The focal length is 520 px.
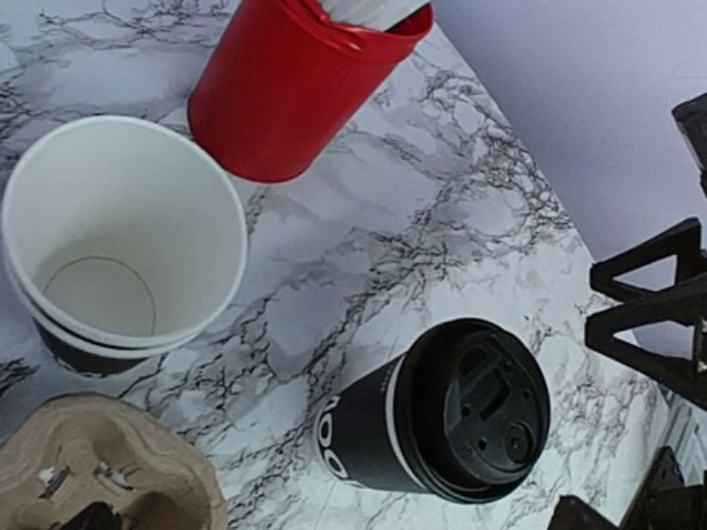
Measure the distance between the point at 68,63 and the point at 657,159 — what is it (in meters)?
0.610

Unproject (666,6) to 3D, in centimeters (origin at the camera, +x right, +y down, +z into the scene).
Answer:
(35.9, -29.2, 46.9)

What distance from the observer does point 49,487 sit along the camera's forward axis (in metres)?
0.208

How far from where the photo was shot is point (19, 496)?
184 millimetres

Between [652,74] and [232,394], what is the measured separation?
1.837 feet

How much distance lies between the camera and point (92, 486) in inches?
8.82

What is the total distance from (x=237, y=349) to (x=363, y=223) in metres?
0.148

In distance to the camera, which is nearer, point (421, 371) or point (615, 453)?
point (421, 371)

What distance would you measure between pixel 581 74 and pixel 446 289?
36.4 cm

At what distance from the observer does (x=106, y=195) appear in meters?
0.208

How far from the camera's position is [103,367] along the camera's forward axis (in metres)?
0.207

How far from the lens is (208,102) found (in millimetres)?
321

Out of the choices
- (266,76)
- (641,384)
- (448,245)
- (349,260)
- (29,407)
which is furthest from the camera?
(641,384)

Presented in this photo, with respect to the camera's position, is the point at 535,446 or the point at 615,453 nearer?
the point at 535,446

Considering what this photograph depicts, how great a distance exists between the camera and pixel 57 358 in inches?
9.08

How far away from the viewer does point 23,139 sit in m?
0.275

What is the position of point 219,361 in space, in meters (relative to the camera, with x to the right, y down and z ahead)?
(-0.078, 0.057, 0.293)

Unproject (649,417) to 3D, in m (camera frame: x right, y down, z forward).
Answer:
(0.351, 0.178, 0.530)

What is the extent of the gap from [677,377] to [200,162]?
0.783 feet

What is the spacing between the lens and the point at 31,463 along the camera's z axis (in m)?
0.181

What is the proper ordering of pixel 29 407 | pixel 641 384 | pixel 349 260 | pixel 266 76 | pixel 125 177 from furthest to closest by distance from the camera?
pixel 641 384 → pixel 349 260 → pixel 266 76 → pixel 29 407 → pixel 125 177

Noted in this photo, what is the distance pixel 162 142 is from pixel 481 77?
0.580 metres

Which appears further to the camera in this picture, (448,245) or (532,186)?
(532,186)
